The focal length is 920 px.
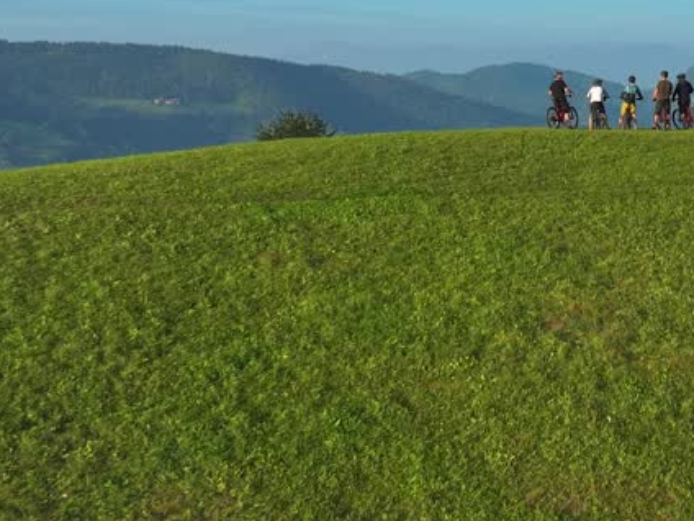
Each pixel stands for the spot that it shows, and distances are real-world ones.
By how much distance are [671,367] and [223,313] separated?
9382 mm

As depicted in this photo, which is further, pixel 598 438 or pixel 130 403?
pixel 130 403

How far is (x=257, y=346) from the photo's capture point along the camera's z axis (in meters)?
19.6

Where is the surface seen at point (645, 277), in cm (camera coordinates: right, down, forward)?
(686, 48, 2061)

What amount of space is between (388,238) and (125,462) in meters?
9.05

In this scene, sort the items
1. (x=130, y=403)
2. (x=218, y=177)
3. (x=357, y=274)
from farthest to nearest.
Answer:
(x=218, y=177)
(x=357, y=274)
(x=130, y=403)

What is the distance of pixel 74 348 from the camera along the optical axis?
20.2 meters

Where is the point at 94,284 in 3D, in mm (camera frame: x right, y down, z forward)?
(-5091, 396, 22636)

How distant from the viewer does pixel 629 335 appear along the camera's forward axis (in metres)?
18.5

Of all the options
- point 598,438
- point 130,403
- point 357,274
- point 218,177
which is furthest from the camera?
point 218,177

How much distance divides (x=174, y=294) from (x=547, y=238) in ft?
28.2

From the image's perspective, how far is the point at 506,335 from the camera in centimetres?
1902

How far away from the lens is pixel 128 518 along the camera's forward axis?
615 inches

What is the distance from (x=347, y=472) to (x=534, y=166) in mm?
15496

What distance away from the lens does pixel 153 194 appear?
2818 centimetres

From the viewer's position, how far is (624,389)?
1681 cm

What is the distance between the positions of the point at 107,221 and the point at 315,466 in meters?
12.1

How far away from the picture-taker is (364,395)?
17.7 metres

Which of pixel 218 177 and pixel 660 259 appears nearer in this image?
pixel 660 259

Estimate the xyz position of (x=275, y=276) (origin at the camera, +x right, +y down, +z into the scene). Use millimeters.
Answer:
(-1376, 294, 22349)

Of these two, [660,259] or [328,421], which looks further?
[660,259]

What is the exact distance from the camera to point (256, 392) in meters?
18.3

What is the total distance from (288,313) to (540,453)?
23.2ft
